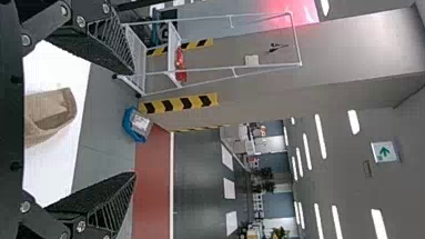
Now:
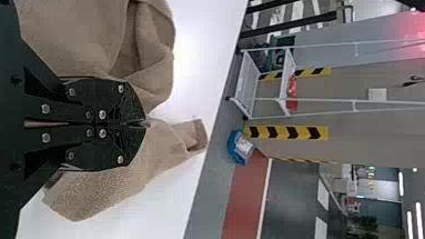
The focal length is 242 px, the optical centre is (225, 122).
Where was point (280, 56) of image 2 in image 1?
[165, 29]
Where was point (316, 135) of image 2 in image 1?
[208, 102]
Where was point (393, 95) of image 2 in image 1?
[263, 59]
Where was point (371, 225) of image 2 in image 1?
[268, 174]
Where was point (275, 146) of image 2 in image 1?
[173, 118]
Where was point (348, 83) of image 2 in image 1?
[229, 53]
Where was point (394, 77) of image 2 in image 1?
[262, 45]
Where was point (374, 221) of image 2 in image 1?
[270, 171]
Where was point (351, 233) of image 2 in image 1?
[254, 185]
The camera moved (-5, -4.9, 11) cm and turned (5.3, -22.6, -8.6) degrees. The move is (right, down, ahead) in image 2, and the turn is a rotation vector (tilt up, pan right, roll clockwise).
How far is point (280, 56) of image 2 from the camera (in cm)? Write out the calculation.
In image 1: (165, 29)
Lens distortion: small
Without the rotation = (165, 29) rotated by (-5.3, 22.6, 8.6) degrees = (274, 54)
Parallax in x = 274 - 280 = -6 px, too small to triangulate
Depth by eye ≈ 264.9 cm
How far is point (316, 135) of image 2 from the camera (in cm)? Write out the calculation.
In image 1: (208, 102)
Lens distortion: small
Without the rotation = (208, 102) rotated by (-5.3, 22.6, 8.6) degrees = (308, 129)
Parallax in x = 308 - 316 = -8 px, too small to triangulate
Depth by eye ≈ 208.2 cm
